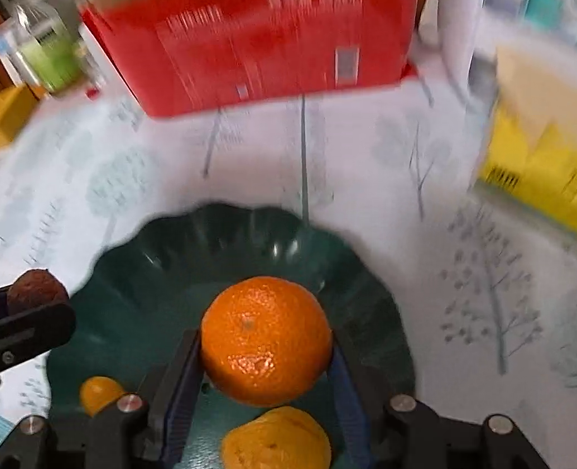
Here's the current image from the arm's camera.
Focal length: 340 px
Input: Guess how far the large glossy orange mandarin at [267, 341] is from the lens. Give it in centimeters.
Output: roughly 9.8 centimeters
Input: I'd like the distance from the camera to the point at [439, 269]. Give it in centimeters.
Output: roughly 21.9 centimeters
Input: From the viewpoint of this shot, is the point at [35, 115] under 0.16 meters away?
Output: no
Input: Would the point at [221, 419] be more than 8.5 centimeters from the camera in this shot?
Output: yes
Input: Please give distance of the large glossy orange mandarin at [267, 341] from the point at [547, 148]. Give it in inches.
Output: roughly 9.1 inches
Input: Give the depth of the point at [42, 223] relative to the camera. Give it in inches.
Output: roughly 11.0 inches
